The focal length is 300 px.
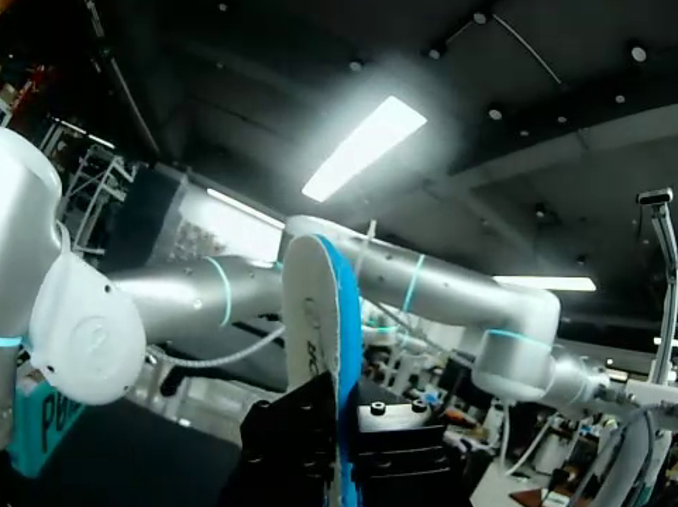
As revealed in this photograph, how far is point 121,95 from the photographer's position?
2.783m

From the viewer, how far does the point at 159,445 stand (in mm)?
447

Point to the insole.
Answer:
[312,331]

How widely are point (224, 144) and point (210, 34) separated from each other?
1.818 metres

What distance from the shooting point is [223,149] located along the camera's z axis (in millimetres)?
3847

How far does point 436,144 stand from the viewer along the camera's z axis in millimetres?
2489

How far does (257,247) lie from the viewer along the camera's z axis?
464.8cm

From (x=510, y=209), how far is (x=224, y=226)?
400.4cm

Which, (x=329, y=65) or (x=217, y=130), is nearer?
(x=329, y=65)

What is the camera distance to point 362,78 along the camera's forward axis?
2.114m

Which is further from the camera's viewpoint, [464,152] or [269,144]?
[269,144]

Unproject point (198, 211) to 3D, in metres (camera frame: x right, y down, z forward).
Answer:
(-2.232, -0.682, 4.333)

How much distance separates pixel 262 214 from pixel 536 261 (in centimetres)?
409.0

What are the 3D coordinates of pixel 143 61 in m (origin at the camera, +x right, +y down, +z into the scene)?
(-2.264, -2.279, 2.351)

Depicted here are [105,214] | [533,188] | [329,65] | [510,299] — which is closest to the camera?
[510,299]

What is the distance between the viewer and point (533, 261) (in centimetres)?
339.9

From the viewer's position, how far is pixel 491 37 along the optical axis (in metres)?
1.320

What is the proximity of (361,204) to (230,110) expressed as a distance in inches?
82.13
